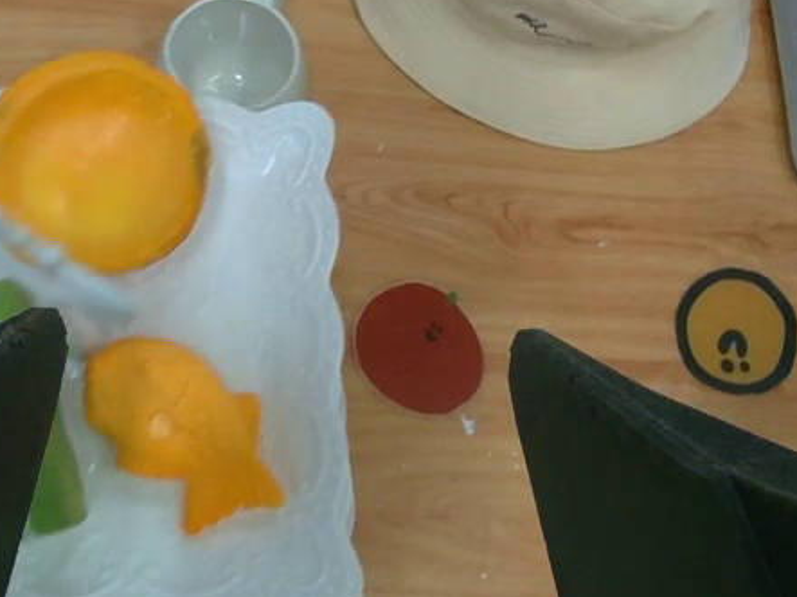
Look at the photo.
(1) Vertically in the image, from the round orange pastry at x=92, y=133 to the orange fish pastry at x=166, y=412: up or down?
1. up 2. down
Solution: 2
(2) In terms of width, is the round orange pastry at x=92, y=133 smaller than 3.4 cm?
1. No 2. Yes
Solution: 1
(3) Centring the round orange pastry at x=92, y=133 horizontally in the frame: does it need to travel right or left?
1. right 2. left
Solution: 1
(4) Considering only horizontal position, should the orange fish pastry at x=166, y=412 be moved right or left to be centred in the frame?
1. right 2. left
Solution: 1
